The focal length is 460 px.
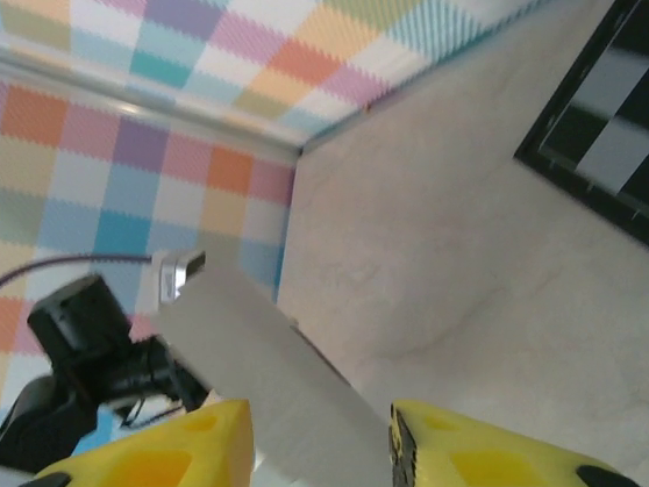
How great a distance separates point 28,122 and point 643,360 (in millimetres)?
891

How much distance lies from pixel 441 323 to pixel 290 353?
0.332 meters

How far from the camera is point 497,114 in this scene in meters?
0.479

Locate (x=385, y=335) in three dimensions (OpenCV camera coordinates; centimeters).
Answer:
(7.6, 11.4, 56.9)

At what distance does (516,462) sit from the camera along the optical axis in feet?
0.225

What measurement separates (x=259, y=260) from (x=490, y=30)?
0.590 meters

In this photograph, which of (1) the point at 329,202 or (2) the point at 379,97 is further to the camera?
(1) the point at 329,202

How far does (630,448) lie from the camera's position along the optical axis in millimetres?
311

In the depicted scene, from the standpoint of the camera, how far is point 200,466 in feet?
0.212

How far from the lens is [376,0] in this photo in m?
0.510

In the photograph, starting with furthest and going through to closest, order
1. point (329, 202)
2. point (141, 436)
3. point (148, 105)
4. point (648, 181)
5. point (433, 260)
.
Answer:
point (148, 105), point (329, 202), point (433, 260), point (648, 181), point (141, 436)

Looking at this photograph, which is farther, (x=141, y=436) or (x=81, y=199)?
(x=81, y=199)

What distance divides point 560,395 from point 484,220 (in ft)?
0.590

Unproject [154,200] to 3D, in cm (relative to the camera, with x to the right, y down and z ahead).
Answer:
(-31.8, -8.0, 84.5)

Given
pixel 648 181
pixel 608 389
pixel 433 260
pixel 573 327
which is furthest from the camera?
pixel 433 260

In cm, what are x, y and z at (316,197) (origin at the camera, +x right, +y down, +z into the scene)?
(-1.4, -8.3, 81.9)

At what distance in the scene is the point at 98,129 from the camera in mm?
808

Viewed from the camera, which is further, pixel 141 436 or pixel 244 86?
pixel 244 86

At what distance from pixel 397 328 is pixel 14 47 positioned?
2.400 feet

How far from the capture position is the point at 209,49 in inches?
25.74

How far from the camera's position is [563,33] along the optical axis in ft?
1.400

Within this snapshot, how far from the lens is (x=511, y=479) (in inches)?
2.79

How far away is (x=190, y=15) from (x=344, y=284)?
1.370 feet
